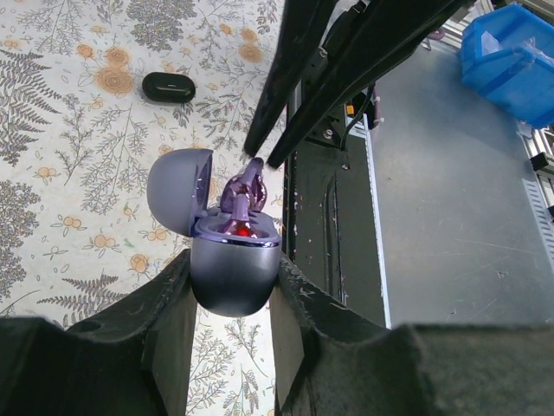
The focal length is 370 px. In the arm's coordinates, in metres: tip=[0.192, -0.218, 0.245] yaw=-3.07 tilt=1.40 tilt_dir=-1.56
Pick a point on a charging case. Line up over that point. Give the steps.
Charging case: at (228, 251)
Spot straight below the gripper: (232, 258)
Offset right in the picture: about -0.015 m
Offset up in the picture: about -0.016 m
Picture right, in the arm's axes = (cos(yaw), sin(yaw)) = (cos(-3.07), sin(-3.07)) = (-0.997, -0.072)
Picture up, in the arm's axes = (-sin(yaw), cos(yaw)) = (0.072, -0.997)
Move = offset right * picture right + offset up * picture up = -0.015 * (-0.997, -0.072) + (-0.016) * (0.072, -0.997) = (0.014, 0.017) m
Target = tip + move = (0.192, -0.218) + (0.014, 0.017) = (0.206, -0.201) m
Length of the move = sqrt(0.014^2 + 0.017^2) = 0.022 m
Lined up already (within 0.02 m)? 0.022 >= 0.02, so no
